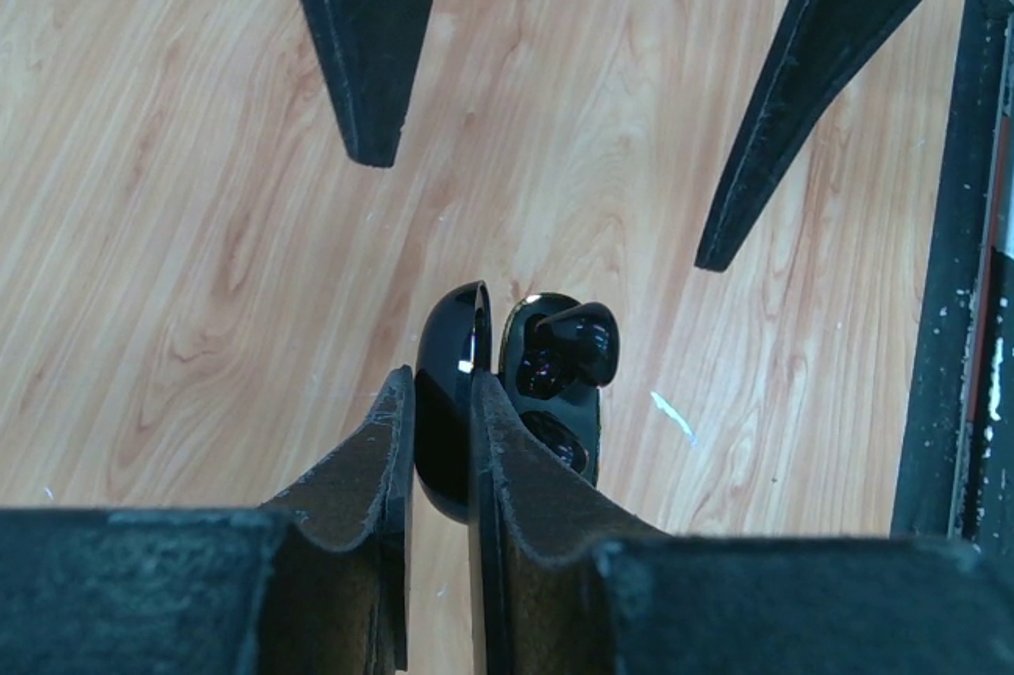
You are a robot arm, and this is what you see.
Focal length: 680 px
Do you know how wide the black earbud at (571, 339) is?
1.6 centimetres
